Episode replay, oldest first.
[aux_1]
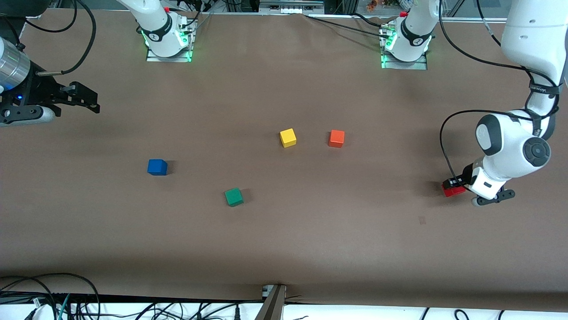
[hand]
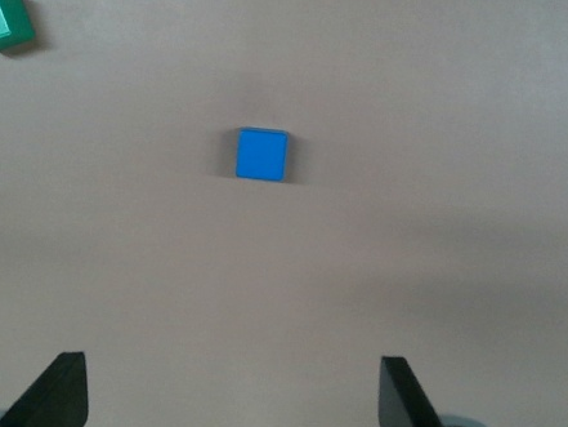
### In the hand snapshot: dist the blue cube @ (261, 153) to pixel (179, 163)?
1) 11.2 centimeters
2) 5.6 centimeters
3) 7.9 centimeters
1) 11.2 centimeters

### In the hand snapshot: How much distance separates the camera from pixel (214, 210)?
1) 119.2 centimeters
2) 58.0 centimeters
2) 58.0 centimeters

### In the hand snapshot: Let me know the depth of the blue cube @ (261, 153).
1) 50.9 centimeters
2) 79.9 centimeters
1) 50.9 centimeters

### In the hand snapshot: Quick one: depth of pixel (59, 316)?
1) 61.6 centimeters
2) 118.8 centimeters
1) 61.6 centimeters

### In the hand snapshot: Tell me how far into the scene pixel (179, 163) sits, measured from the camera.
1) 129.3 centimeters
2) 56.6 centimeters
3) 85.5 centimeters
2) 56.6 centimeters

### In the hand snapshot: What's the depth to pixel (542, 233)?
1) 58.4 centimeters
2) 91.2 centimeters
1) 58.4 centimeters

